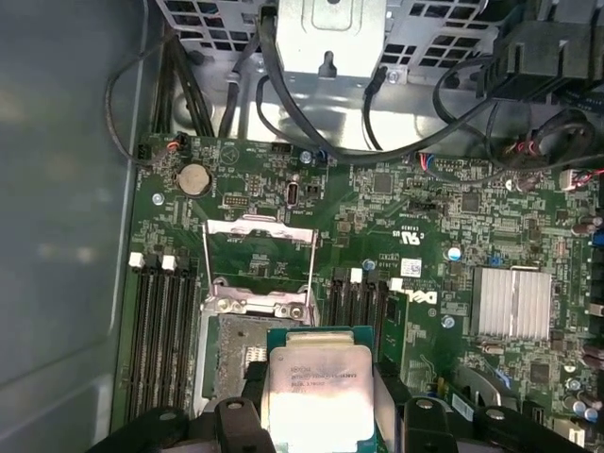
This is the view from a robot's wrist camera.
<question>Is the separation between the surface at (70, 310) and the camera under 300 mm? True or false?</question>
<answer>true</answer>
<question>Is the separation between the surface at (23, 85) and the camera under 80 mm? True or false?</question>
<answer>false</answer>
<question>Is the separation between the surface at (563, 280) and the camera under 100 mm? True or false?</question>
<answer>false</answer>
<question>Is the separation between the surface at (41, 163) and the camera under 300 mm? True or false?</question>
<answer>true</answer>
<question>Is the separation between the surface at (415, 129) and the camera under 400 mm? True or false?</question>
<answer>true</answer>
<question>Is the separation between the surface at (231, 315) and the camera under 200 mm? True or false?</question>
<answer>false</answer>
